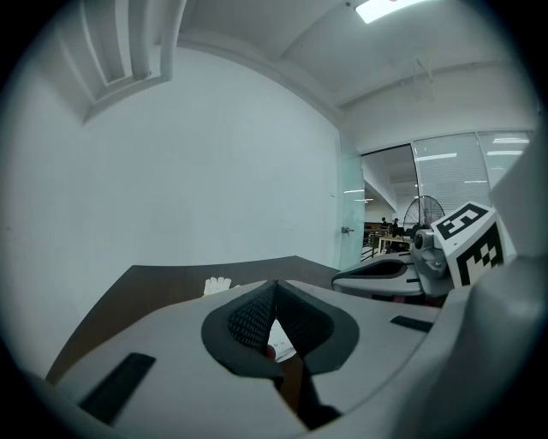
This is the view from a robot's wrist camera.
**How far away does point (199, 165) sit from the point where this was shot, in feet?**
2.4 ft

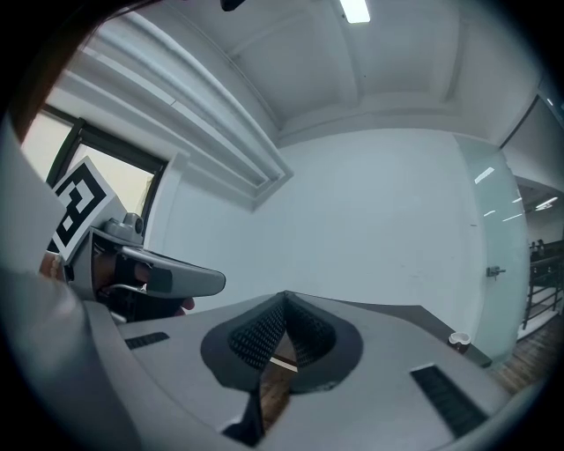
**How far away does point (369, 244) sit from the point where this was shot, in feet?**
3.5 ft

